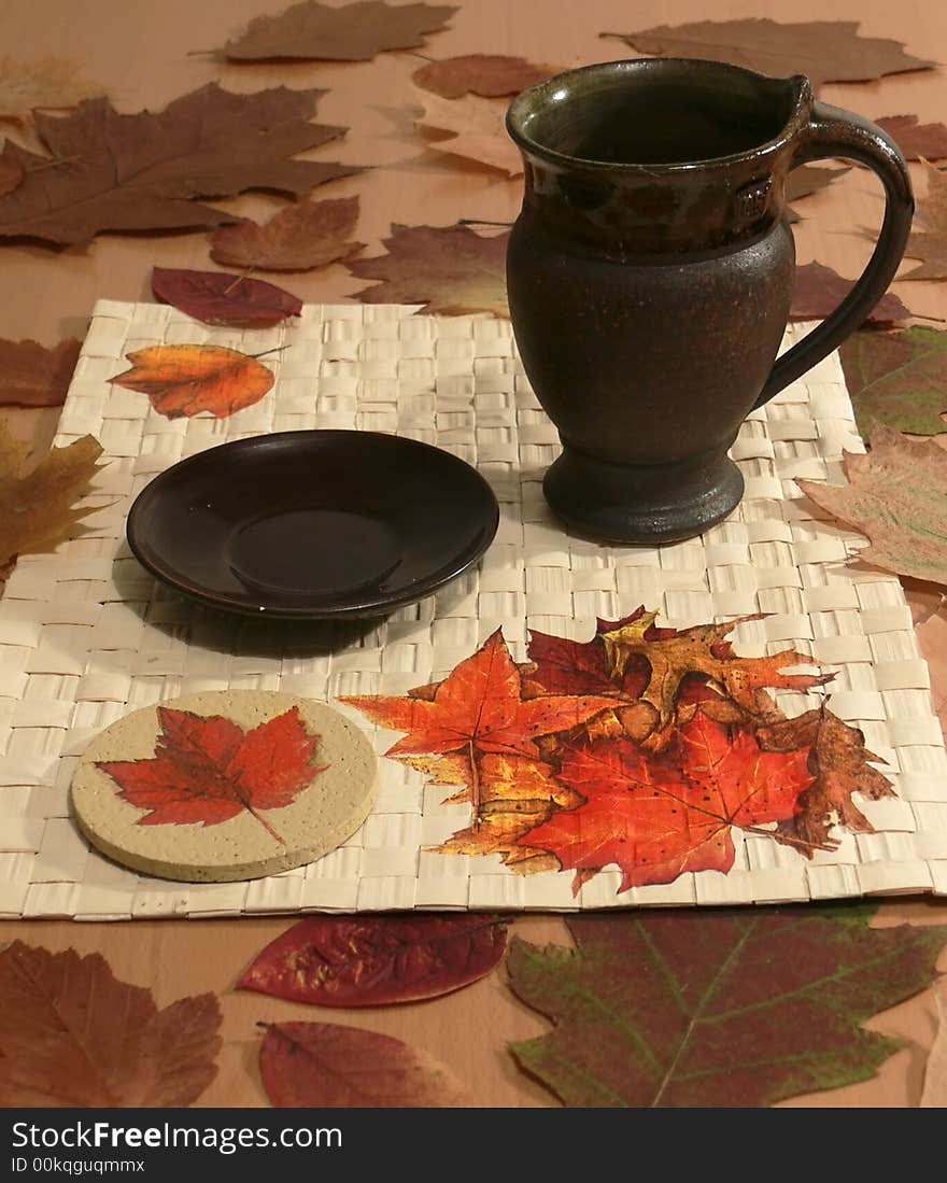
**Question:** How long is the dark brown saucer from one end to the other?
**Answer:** The longest measurement of the dark brown saucer is around 123 millimeters.

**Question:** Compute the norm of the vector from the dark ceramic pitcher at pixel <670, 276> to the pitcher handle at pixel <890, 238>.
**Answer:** Taking depth into account, the dark ceramic pitcher at pixel <670, 276> and the pitcher handle at pixel <890, 238> are 81 millimeters apart.

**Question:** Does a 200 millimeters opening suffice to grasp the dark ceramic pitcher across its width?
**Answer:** yes

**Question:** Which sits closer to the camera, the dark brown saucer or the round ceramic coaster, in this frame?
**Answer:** Of the dark brown saucer and the round ceramic coaster, the one in front from the camera's view is the round ceramic coaster.

